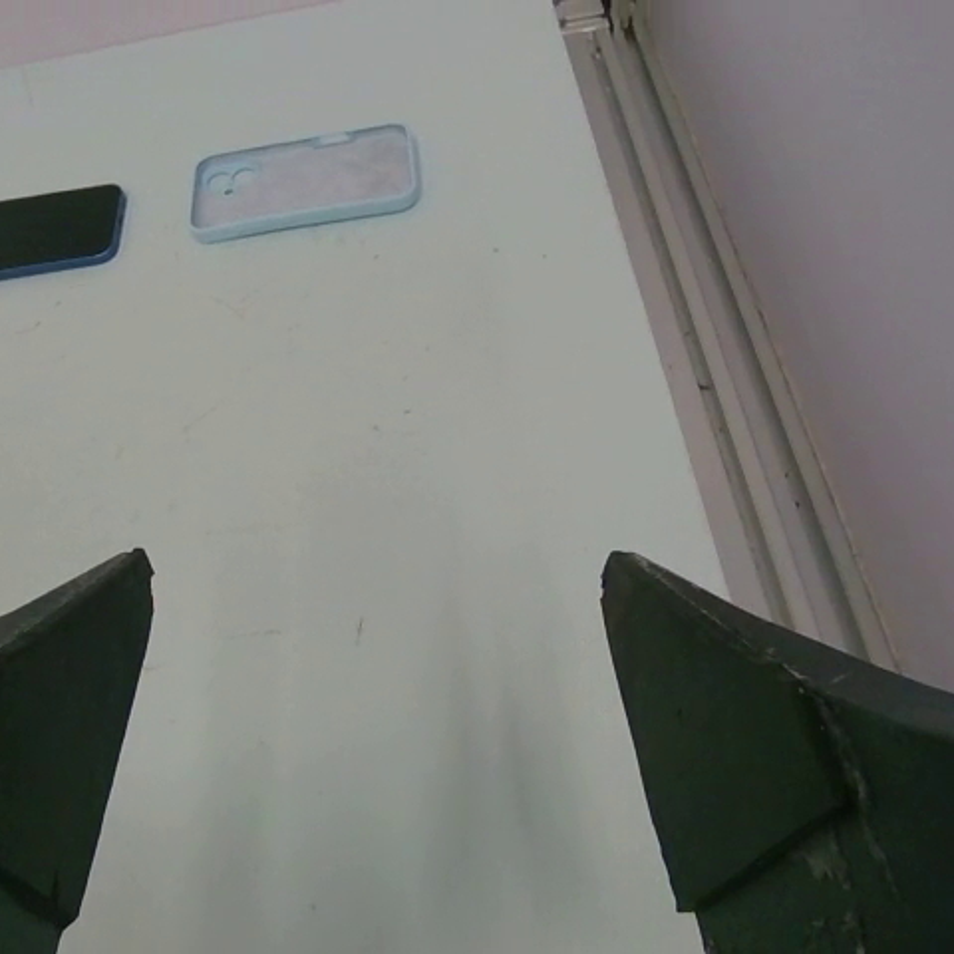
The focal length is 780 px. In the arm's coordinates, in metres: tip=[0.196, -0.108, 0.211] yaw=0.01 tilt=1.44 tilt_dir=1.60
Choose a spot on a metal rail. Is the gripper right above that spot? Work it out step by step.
Metal rail: at (712, 398)
Going straight down, the gripper lands at: (453, 773)
Offset right in the picture ≈ 0.144 m
Offset up in the picture ≈ 0.186 m
Picture right, in the arm's axes = (cos(yaw), sin(yaw)) = (cos(0.01), sin(0.01)) = (1.000, 0.010)
Picture up, in the arm's axes = (-sin(yaw), cos(yaw)) = (-0.010, 1.000)
Move = offset right · picture right + offset up · picture up = 0.144 · (1.000, 0.010) + 0.186 · (-0.010, 1.000) = (0.142, 0.187) m
Goal = tip + move = (0.196, -0.108) + (0.142, 0.187) = (0.338, 0.079) m
Distance to move = √(0.142² + 0.187²) = 0.235 m
Lined up (within 0.02 m)? 0.235 ≥ 0.02, so no
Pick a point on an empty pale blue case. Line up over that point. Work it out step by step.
Empty pale blue case: at (309, 179)
Going straight down, the gripper lands at: (453, 773)
Offset right in the picture ≈ -0.076 m
Offset up in the picture ≈ 0.373 m
Picture right, in the arm's axes = (cos(yaw), sin(yaw)) = (cos(0.01), sin(0.01)) = (1.000, 0.010)
Picture up, in the arm's axes = (-sin(yaw), cos(yaw)) = (-0.010, 1.000)
Move = offset right · picture right + offset up · picture up = -0.076 · (1.000, 0.010) + 0.373 · (-0.010, 1.000) = (-0.080, 0.372) m
Goal = tip + move = (0.196, -0.108) + (-0.080, 0.372) = (0.116, 0.264) m
Distance to move = √((-0.080)² + 0.372²) = 0.381 m
Lined up already (within 0.02 m)? 0.381 ≥ 0.02, so no
